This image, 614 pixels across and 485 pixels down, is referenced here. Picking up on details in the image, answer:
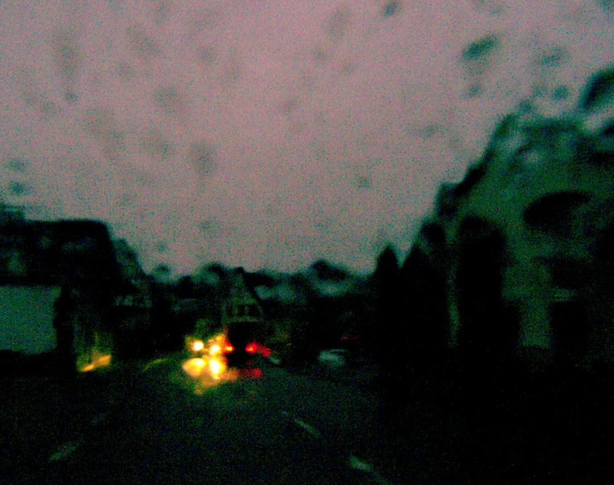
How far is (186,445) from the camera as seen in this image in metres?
7.56

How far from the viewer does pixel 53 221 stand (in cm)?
3581

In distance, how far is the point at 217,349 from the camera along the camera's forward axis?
1590 inches

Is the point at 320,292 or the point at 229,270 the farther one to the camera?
the point at 320,292

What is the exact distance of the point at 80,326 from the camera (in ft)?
66.6

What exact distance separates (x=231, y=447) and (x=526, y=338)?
13133 millimetres

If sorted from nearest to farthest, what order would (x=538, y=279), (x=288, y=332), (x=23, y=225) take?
(x=538, y=279)
(x=23, y=225)
(x=288, y=332)

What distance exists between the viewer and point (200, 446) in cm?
742

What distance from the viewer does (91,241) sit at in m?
36.0

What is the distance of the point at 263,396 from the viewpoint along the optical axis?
1364 centimetres

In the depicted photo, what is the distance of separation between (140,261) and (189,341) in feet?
33.1

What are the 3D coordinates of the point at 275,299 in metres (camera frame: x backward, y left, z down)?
(-65.73, 4.29, 7.39)

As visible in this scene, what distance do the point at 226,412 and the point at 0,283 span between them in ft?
50.0

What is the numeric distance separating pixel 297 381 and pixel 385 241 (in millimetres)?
5974

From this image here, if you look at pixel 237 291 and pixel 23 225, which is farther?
pixel 237 291

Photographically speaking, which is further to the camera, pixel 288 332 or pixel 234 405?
pixel 288 332

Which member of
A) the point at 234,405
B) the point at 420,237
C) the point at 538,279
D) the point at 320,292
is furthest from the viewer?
the point at 320,292

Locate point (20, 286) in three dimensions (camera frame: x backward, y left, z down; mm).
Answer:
(-21368, 12469, 1813)

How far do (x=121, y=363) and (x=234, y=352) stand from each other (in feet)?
23.5

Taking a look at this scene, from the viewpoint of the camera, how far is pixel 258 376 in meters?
21.0

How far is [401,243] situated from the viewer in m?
16.3

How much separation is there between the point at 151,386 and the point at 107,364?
1324 centimetres

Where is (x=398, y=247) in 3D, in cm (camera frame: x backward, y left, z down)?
(-1639, -271, 23)
